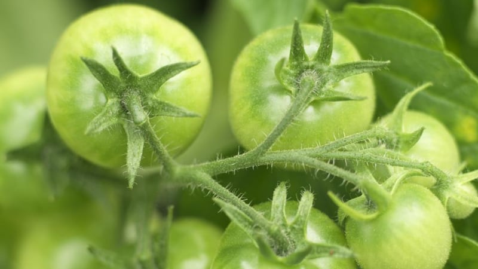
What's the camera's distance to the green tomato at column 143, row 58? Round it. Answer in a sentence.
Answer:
The camera's distance to the green tomato at column 143, row 58 comes out to 24 centimeters.
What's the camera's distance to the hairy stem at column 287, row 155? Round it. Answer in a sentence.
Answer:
The camera's distance to the hairy stem at column 287, row 155 comes out to 23 centimeters.
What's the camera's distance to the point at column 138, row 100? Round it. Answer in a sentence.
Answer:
The camera's distance to the point at column 138, row 100 comes out to 23 centimeters.
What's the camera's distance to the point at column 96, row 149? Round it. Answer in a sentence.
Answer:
The camera's distance to the point at column 96, row 149 comes out to 25 centimeters.
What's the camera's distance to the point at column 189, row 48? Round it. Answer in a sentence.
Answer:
The camera's distance to the point at column 189, row 48 comes out to 25 centimeters.
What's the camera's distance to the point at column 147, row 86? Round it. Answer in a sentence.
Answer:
The camera's distance to the point at column 147, row 86 comes out to 23 centimeters.
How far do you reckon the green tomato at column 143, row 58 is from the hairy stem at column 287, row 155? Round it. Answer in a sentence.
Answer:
The straight-line distance between the green tomato at column 143, row 58 and the hairy stem at column 287, row 155 is 5 centimeters.
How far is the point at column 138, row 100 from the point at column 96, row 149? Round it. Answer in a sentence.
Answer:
The distance of the point at column 138, row 100 from the point at column 96, row 149 is about 2 centimeters.
